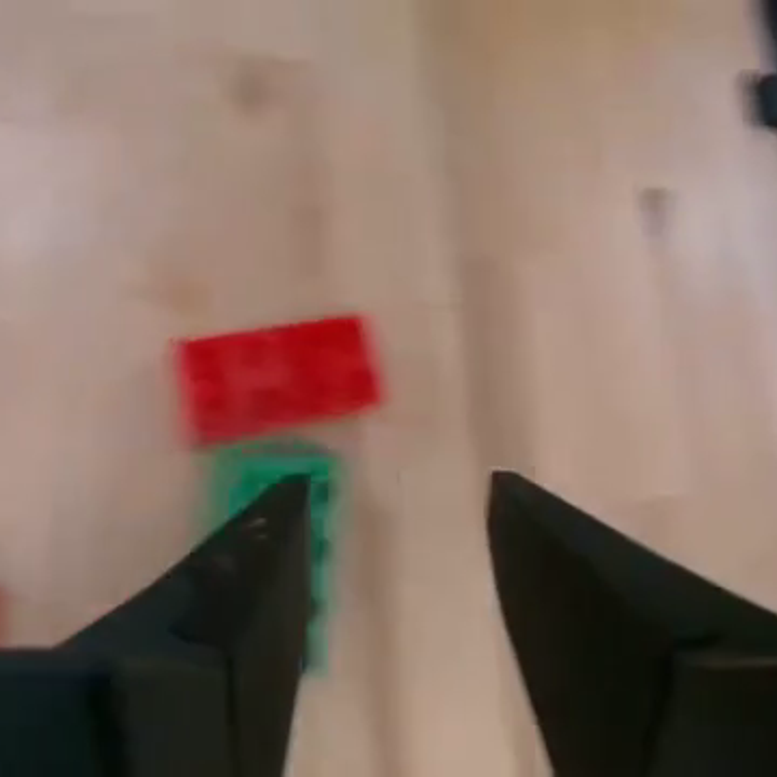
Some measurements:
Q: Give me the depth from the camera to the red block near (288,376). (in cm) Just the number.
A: 21.6
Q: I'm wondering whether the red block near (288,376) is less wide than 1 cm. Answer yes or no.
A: no
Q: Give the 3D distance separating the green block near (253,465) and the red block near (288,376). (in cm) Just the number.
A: 3.3
